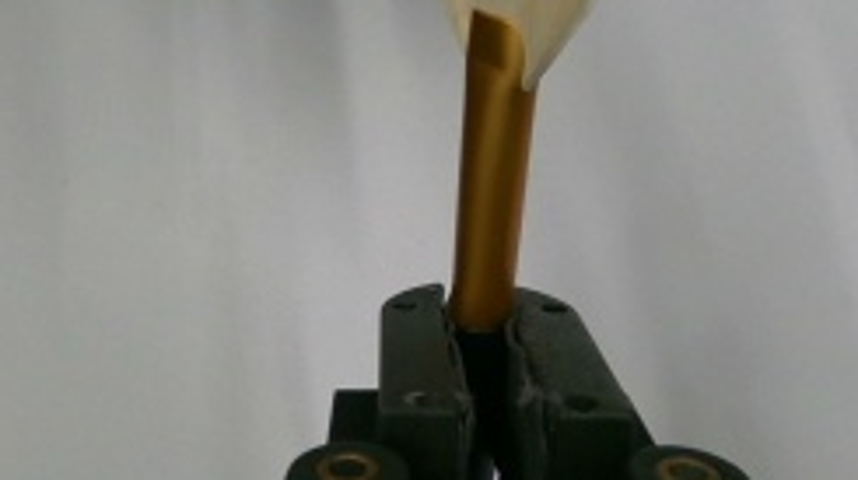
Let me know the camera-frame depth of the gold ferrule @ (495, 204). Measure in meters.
Roughly 0.09 m from the viewpoint.

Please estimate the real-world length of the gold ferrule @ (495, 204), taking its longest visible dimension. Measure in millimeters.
Maybe 40 mm.

